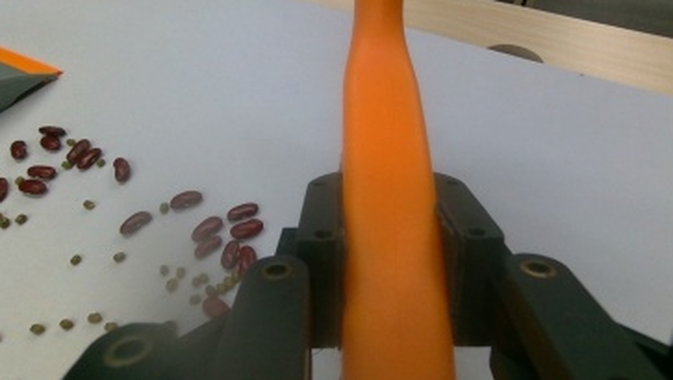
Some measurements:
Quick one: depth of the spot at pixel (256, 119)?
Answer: about 25.2 centimetres
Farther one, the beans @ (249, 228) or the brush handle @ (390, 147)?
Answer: the beans
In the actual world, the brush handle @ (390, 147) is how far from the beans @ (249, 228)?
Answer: about 13.8 centimetres
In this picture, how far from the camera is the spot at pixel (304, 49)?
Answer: about 29.2 centimetres
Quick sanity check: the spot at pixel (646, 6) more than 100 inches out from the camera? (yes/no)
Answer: no
